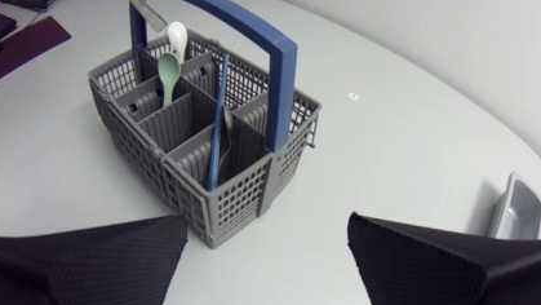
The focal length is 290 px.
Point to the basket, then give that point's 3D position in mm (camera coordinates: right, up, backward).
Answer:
[244,188], at (-21, -30, -243)

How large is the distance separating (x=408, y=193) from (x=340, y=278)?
16.6cm

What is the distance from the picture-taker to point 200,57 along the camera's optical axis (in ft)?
1.091

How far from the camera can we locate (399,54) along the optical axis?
67.1cm

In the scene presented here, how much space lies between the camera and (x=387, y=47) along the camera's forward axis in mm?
680

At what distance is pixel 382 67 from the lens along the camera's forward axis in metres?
0.594

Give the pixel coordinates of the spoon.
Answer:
(174, 34)

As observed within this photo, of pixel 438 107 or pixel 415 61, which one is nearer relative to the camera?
pixel 438 107

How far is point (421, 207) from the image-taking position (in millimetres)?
362

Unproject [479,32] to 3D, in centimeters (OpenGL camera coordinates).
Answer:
(47.2, 26.6, -49.8)

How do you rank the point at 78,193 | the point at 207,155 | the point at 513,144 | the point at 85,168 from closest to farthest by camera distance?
the point at 207,155, the point at 78,193, the point at 85,168, the point at 513,144

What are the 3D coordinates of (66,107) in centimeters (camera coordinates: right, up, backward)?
(-33.7, 7.1, -39.6)

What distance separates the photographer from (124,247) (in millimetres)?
64

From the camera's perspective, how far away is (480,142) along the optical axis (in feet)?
1.567

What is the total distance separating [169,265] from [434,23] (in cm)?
71.5

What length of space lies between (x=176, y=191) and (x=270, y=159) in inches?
3.42

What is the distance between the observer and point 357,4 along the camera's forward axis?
0.665 m

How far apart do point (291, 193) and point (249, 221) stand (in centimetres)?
6.7

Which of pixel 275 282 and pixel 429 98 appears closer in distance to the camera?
pixel 275 282
